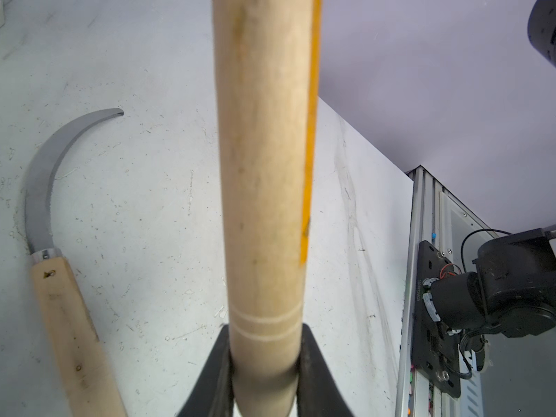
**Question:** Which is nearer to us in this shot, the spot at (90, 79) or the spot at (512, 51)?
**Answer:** The nearer to the camera, of the spot at (90, 79) and the spot at (512, 51), is the spot at (90, 79).

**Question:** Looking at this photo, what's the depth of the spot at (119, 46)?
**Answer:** The depth at the spot at (119, 46) is 292 millimetres.

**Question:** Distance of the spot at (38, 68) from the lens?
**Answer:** The spot at (38, 68) sits 229 millimetres from the camera.

